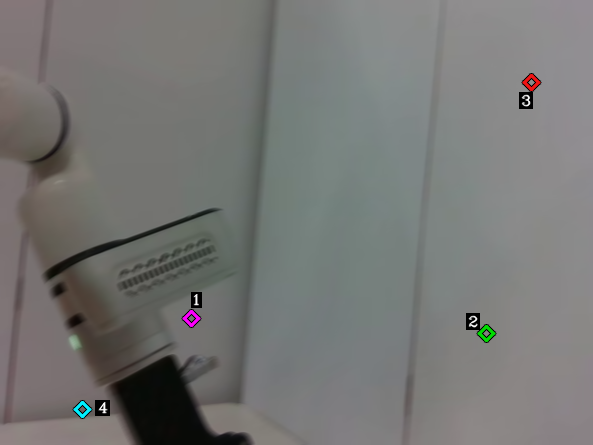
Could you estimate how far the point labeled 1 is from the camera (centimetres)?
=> 93.7 cm
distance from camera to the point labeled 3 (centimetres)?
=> 53.2 cm
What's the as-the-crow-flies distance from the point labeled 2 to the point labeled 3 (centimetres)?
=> 24.3 cm
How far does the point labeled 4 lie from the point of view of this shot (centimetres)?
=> 84.9 cm
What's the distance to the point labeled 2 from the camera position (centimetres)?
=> 55.4 cm
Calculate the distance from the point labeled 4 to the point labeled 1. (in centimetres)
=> 20.8 cm
